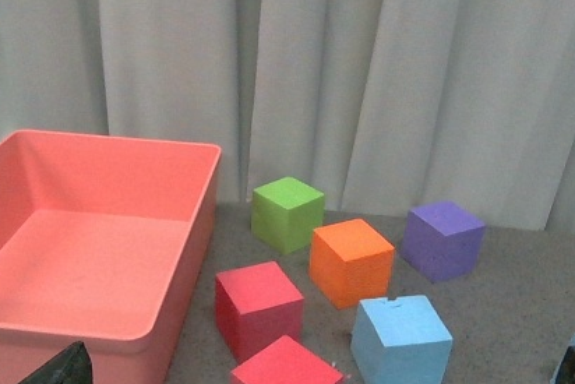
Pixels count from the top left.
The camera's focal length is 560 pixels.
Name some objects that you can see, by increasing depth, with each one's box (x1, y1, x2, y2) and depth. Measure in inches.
1. red cube: [215, 261, 304, 363], 18.3 in
2. orange cube: [310, 219, 395, 309], 21.0 in
3. purple cube: [401, 201, 486, 282], 23.1 in
4. green cube: [251, 177, 325, 254], 24.3 in

